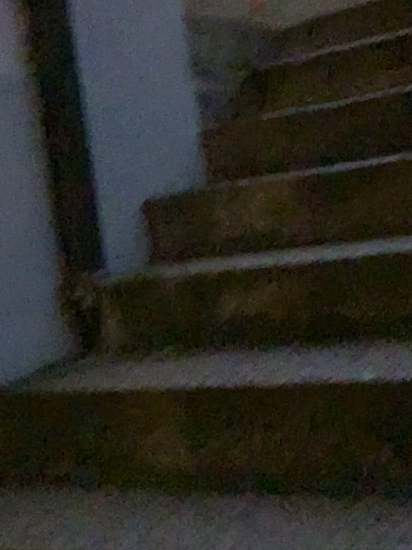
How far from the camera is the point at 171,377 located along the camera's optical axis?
2.05 m

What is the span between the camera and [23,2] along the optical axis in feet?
7.74

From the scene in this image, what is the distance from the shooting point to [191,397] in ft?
6.31

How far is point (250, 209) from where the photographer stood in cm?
251

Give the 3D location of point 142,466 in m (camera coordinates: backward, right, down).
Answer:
(-1.93, -0.12, 0.35)

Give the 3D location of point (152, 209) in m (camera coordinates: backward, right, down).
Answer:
(-2.66, -0.14, -0.17)

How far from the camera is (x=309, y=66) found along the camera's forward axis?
10.3 feet

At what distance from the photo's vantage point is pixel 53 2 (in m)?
2.47

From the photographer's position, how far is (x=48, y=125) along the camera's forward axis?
8.06 ft

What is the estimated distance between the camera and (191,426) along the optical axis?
190cm

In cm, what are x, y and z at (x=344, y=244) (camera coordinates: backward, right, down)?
(-216, 28, -6)

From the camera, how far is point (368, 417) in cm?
169
